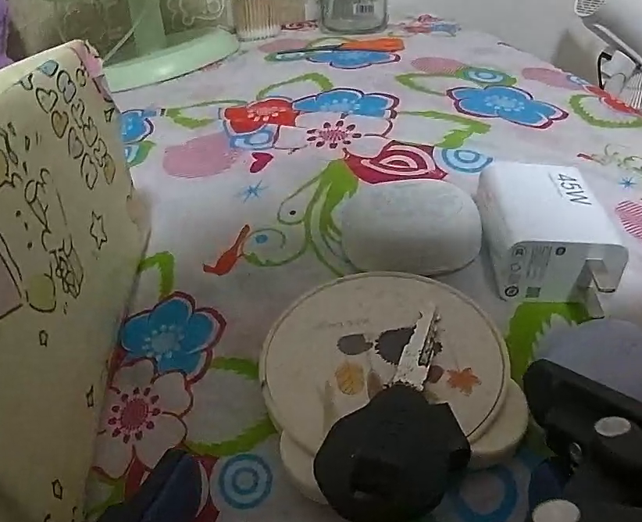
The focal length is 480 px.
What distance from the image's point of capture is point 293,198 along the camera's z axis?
0.741 ft

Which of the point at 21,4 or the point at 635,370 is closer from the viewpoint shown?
the point at 635,370

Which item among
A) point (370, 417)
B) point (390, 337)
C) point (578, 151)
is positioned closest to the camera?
point (370, 417)

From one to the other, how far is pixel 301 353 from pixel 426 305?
4.3 cm

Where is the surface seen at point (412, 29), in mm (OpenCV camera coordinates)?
(102, -279, 518)

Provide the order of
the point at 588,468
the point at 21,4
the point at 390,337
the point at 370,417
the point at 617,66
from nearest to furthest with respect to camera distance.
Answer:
the point at 588,468
the point at 370,417
the point at 390,337
the point at 21,4
the point at 617,66

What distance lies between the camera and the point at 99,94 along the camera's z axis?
6.49 inches

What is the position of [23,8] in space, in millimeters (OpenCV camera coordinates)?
(-389, -341, 476)

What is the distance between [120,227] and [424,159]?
0.154 m

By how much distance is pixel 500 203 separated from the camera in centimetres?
16.7

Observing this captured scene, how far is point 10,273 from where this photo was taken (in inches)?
3.80

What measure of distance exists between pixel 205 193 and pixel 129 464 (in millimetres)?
149

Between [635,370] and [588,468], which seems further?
[635,370]

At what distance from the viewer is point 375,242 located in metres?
0.171

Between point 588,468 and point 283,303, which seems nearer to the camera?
point 588,468

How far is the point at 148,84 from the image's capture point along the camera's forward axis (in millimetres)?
443

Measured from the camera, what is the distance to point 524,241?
14.6 cm

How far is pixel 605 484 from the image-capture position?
0.214 ft

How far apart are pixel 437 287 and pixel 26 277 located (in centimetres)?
12.4

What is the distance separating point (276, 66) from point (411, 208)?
305mm

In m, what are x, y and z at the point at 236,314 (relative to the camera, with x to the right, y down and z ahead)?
(-0.030, 0.019, 0.168)

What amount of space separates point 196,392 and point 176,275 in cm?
6.3

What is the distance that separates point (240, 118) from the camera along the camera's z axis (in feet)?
1.045
